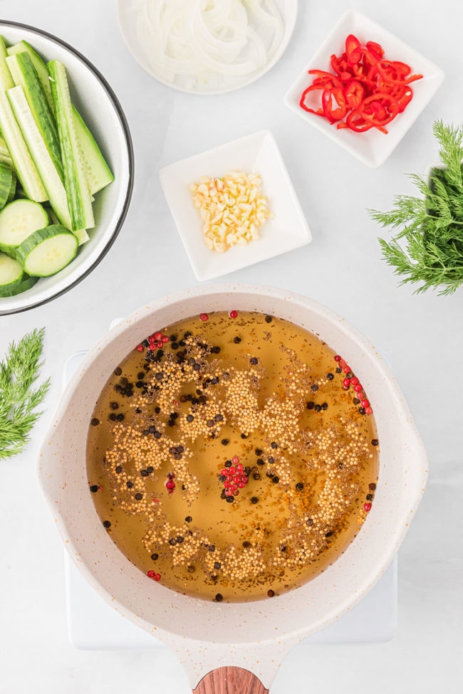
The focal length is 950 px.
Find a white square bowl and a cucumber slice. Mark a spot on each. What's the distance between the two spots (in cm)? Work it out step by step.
White square bowl: at (394, 50), depth ≈ 61.5 cm
Cucumber slice: at (70, 151), depth ≈ 58.1 cm
Gap across the image ≈ 21.7 cm
Depth gap = 61.5 - 58.1 = 3.4 cm
Total distance = √(gap across the image² + depth gap²) = √(21.7² + 3.4²) = 22.0 cm
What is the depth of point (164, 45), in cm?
61.6
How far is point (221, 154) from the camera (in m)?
0.62
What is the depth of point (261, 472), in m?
0.59
